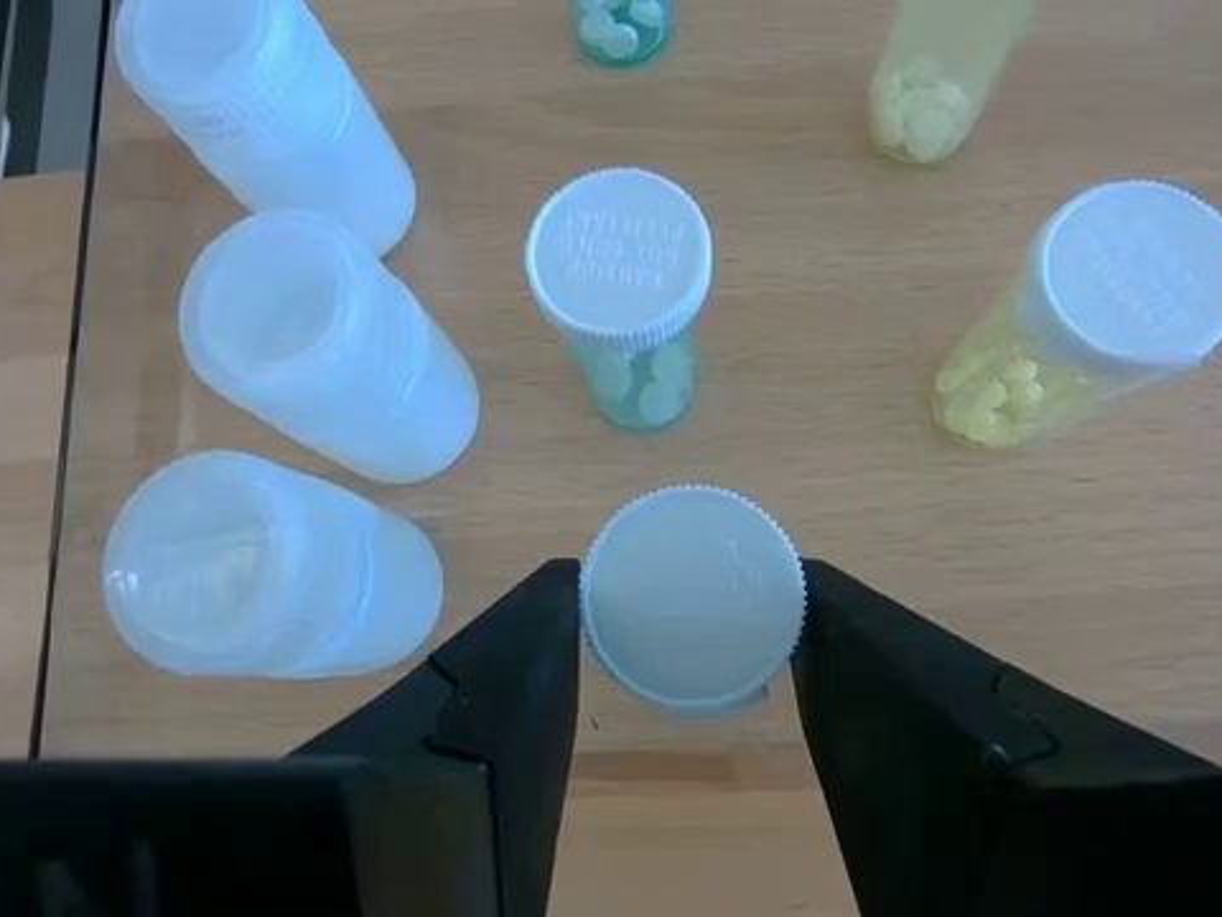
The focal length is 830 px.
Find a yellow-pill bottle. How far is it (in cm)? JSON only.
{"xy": [1121, 306], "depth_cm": 10.8}
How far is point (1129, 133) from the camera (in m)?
0.177
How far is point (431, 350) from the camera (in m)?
0.146
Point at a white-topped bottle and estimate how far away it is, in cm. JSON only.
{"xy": [232, 64], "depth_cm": 13.1}
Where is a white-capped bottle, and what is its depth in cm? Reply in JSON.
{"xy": [273, 582], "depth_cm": 11.2}
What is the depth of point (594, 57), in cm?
19.4
